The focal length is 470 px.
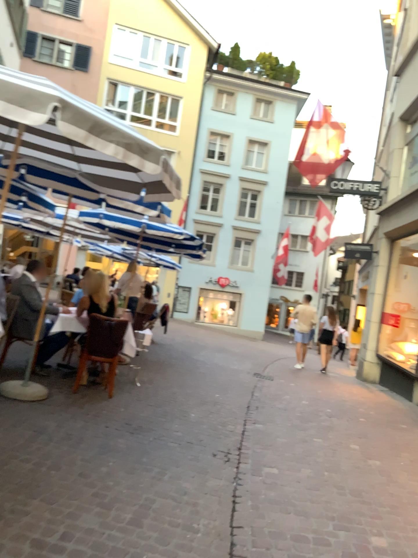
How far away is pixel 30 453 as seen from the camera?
10.7ft

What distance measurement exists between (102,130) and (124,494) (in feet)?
7.11

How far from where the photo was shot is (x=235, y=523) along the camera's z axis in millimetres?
2822

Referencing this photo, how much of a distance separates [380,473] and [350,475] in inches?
13.1

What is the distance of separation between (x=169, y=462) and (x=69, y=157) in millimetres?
2462

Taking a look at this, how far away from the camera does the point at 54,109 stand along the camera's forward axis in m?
1.94

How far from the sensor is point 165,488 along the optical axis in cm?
310

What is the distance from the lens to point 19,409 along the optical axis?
410cm

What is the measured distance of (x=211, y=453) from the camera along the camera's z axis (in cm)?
389

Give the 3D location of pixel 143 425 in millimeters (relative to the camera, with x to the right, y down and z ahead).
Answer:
(-593, 1397, 4285)

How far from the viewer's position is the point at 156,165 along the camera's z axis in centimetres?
236

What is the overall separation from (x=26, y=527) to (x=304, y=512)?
1732mm

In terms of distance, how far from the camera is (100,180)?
12.1ft

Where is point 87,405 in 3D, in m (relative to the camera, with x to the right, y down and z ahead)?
(-1.18, 1.29, 4.55)

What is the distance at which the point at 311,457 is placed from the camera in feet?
13.5

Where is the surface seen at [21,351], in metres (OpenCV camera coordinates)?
(-1.87, 0.78, 4.67)
